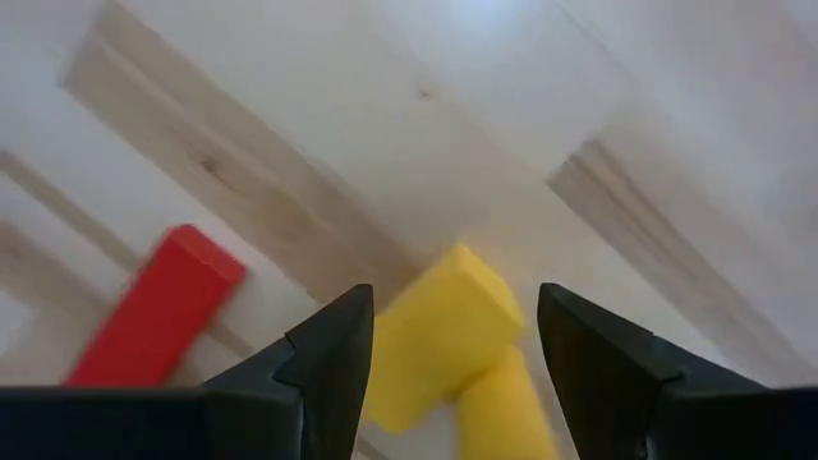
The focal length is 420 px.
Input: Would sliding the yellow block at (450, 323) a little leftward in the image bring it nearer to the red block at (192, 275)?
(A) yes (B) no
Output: (A)
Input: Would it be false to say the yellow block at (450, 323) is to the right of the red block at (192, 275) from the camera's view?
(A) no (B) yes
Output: (A)
